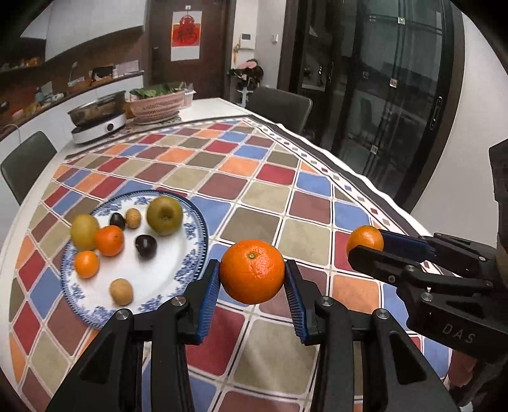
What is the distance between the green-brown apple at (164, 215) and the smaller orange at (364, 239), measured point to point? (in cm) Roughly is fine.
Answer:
20 cm
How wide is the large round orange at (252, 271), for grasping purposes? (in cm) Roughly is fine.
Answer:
4 cm
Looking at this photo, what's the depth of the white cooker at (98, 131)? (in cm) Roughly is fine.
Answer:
47 cm
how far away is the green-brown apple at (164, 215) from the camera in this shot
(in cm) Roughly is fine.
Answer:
21 cm
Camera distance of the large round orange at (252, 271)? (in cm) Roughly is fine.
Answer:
10 cm
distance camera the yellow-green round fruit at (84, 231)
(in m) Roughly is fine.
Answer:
0.18 m
